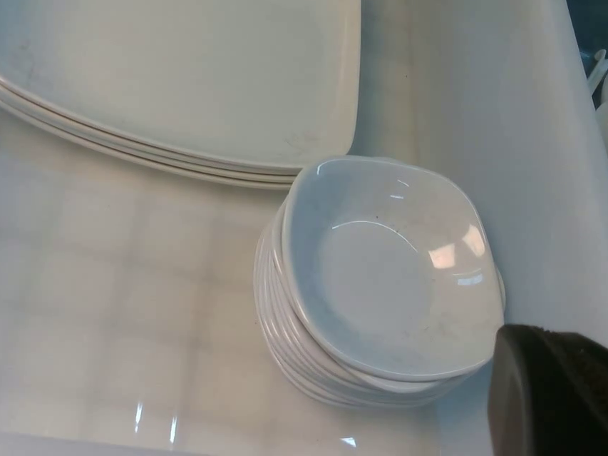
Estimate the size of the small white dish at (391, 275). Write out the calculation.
Real size ≈ 12.4 cm
Opposite edges: (378, 159), (403, 380)
Apparent size = √((403 - 378)² + (380 - 159)²) = 222 px
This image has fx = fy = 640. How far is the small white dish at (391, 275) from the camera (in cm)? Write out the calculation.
Distance = focal length × real size / apparent size = 640 × 12.4 / 222 = 35.7 cm
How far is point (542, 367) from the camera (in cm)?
9.8
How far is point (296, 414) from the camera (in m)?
0.364
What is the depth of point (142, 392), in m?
0.339
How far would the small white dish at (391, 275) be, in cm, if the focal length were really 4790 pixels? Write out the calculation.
Distance = focal length × real size / apparent size = 4790 × 12.4 / 222 = 267.5 cm
